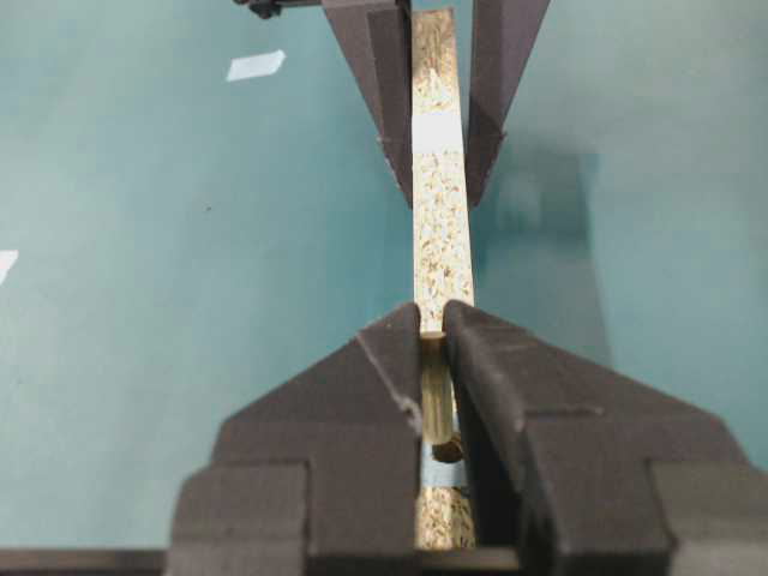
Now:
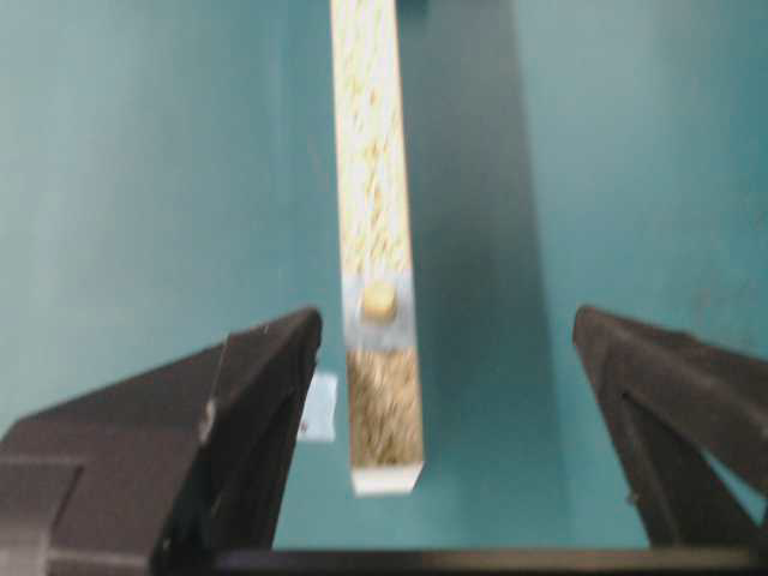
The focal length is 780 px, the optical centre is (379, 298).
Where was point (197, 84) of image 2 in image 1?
[314, 308]
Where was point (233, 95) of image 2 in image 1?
[346, 316]
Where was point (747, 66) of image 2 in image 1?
out of view
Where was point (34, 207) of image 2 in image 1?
[151, 421]
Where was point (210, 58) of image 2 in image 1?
[328, 285]
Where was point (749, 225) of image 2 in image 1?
out of view
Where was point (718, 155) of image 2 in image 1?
out of view
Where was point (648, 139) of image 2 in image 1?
out of view
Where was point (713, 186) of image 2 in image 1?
out of view
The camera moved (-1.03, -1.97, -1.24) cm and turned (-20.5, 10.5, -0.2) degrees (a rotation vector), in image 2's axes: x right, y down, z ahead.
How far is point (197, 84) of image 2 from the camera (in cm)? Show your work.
Same point in image 1: (314, 308)
Lens distortion: small
Without the rotation = (314, 308) rotated by (20.5, -10.5, 0.2) degrees = (156, 12)
Disparity in y = 12 - 84 = -72 px
Pixels from centre = 12 - 298 = -286 px
Depth = (focal length × move down - pixels from centre × move ahead) / disparity = (780 × (-1.97) - (-286) × (-1.24)) / (-72) = (-1536.6 - 354.64) / (-72) = -1891.24 / (-72) = 26.3 cm
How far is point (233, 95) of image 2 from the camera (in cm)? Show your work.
Same point in image 1: (346, 316)
Lens distortion: small
Without the rotation = (346, 316) rotated by (20.5, -10.5, 0.2) degrees = (192, 22)
Disparity in y = 22 - 95 = -73 px
Pixels from centre = 22 - 298 = -276 px
Depth = (focal length × move down - pixels from centre × move ahead) / disparity = (780 × (-1.97) - (-276) × (-1.24)) / (-73) = (-1536.6 - 342.24) / (-73) = -1878.84 / (-73) = 25.7 cm
